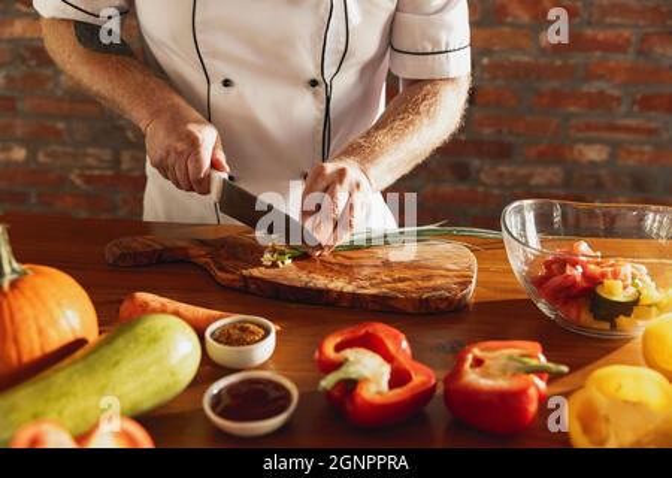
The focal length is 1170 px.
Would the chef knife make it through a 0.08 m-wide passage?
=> yes
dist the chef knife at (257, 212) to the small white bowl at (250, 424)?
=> 0.40 m
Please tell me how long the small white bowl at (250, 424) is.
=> 0.09 m
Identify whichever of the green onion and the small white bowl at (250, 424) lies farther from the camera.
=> the green onion
